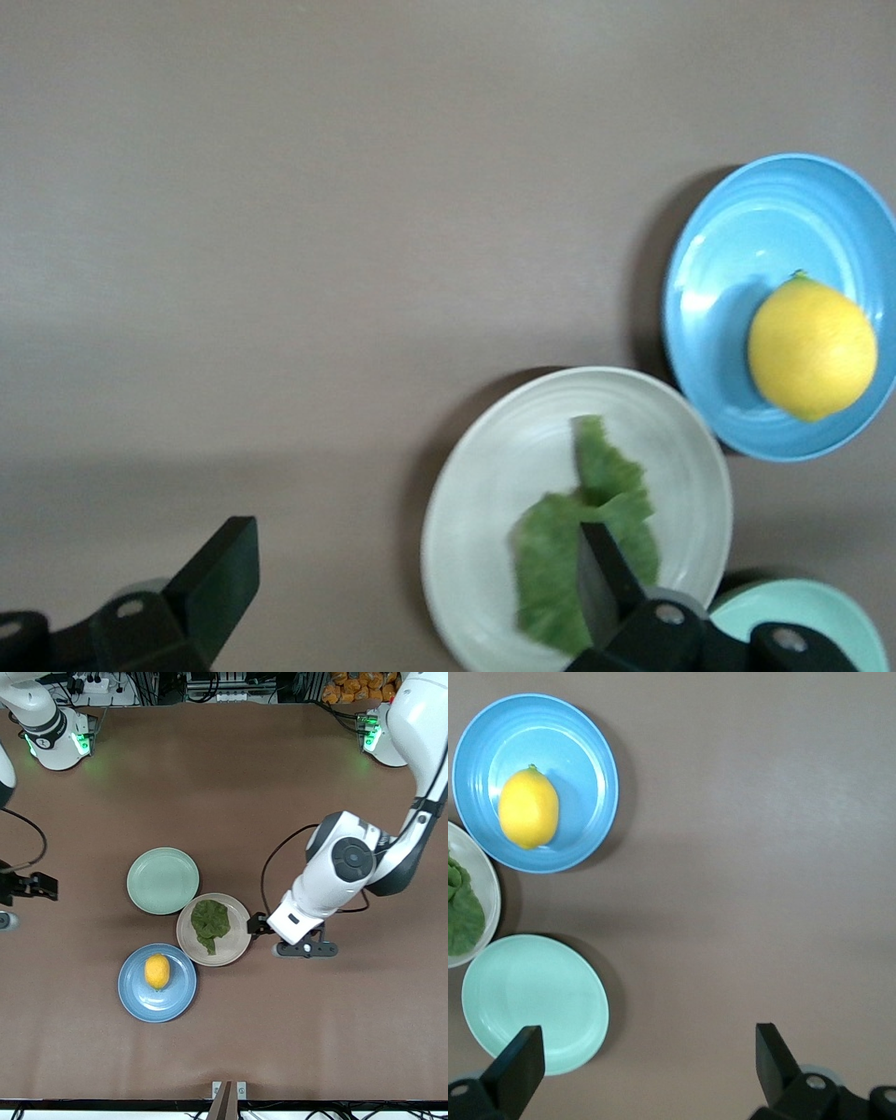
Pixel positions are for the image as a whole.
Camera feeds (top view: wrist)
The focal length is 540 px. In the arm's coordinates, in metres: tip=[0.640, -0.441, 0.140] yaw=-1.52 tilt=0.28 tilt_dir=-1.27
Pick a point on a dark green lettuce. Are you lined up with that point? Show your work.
Dark green lettuce: at (549, 568)
Spot straight below the gripper: (365, 450)
Error right in the picture ≈ 0.105 m
Error up in the picture ≈ -0.076 m
Picture right, in the arm's axes = (cos(yaw), sin(yaw)) = (cos(-1.52), sin(-1.52)) = (0.051, -0.999)
Picture up, in the arm's axes = (-sin(yaw), cos(yaw)) = (0.999, 0.051)
Move = error right × picture right + error up × picture up = 0.105 × (0.051, -0.999) + (-0.076) × (0.999, 0.051) = (-0.071, -0.109) m
New position = tip + move = (0.640, -0.441) + (-0.071, -0.109) = (0.569, -0.550) m
Length of the move = √((-0.071)² + (-0.109)²) = 0.130 m
Lined up (within 0.02 m)? 0.130 ≥ 0.02, so no
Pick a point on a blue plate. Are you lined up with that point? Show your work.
Blue plate: at (714, 280)
Spot straight below the gripper: (365, 450)
Error right in the picture ≈ 0.228 m
Error up in the picture ≈ 0.095 m
Picture right, in the arm's axes = (cos(yaw), sin(yaw)) = (cos(-1.52), sin(-1.52)) = (0.051, -0.999)
Picture up, in the arm's axes = (-sin(yaw), cos(yaw)) = (0.999, 0.051)
Move = error right × picture right + error up × picture up = 0.228 × (0.051, -0.999) + 0.095 × (0.999, 0.051) = (0.107, -0.223) m
New position = tip + move = (0.640, -0.441) + (0.107, -0.223) = (0.747, -0.664) m
Length of the move = √(0.107² + (-0.223)²) = 0.247 m
Lined up (within 0.02 m)? 0.247 ≥ 0.02, so no
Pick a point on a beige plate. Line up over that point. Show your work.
Beige plate: at (491, 504)
Spot straight below the gripper: (365, 450)
Error right in the picture ≈ 0.072 m
Error up in the picture ≈ -0.038 m
Picture right, in the arm's axes = (cos(yaw), sin(yaw)) = (cos(-1.52), sin(-1.52)) = (0.051, -0.999)
Picture up, in the arm's axes = (-sin(yaw), cos(yaw)) = (0.999, 0.051)
Move = error right × picture right + error up × picture up = 0.072 × (0.051, -0.999) + (-0.038) × (0.999, 0.051) = (-0.034, -0.074) m
New position = tip + move = (0.640, -0.441) + (-0.034, -0.074) = (0.606, -0.515) m
Length of the move = √((-0.034)² + (-0.074)²) = 0.081 m
Lined up before moving (within 0.02 m)? 0.081 ≥ 0.02, so no
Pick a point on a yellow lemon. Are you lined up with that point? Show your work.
Yellow lemon: at (812, 347)
Spot straight below the gripper: (365, 450)
Error right in the picture ≈ 0.251 m
Error up in the picture ≈ 0.050 m
Picture right, in the arm's axes = (cos(yaw), sin(yaw)) = (cos(-1.52), sin(-1.52)) = (0.051, -0.999)
Picture up, in the arm's axes = (-sin(yaw), cos(yaw)) = (0.999, 0.051)
Move = error right × picture right + error up × picture up = 0.251 × (0.051, -0.999) + 0.050 × (0.999, 0.051) = (0.063, -0.248) m
New position = tip + move = (0.640, -0.441) + (0.063, -0.248) = (0.703, -0.689) m
Length of the move = √(0.063² + (-0.248)²) = 0.256 m
Lined up (within 0.02 m)? 0.256 ≥ 0.02, so no
